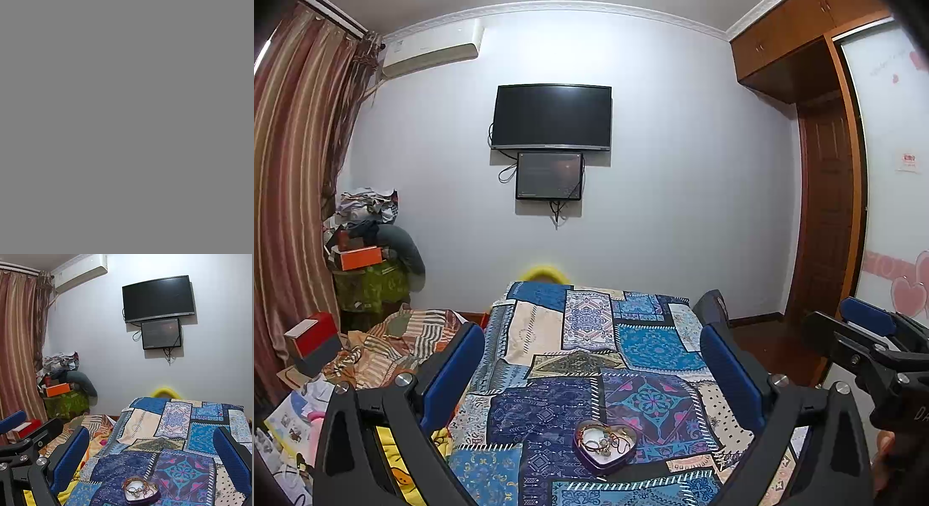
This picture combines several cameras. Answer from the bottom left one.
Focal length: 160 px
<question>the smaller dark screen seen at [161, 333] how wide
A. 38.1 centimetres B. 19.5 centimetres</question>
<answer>A</answer>
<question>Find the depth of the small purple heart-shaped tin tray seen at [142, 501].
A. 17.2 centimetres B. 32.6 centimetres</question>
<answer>B</answer>
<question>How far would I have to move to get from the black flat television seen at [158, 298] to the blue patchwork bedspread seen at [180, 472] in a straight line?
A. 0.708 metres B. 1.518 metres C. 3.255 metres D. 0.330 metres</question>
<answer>B</answer>
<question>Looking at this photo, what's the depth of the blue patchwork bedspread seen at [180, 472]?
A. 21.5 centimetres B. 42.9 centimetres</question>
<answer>B</answer>
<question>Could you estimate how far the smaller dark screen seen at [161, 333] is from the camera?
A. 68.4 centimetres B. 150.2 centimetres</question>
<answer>B</answer>
